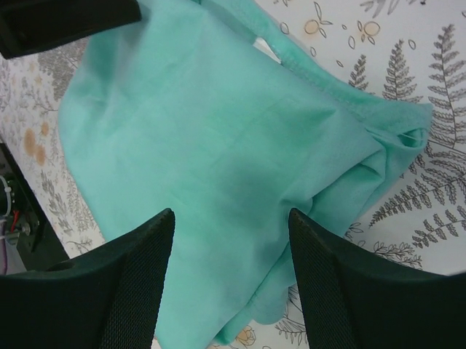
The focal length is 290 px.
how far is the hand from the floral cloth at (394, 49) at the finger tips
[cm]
approximately 11.9 centimetres
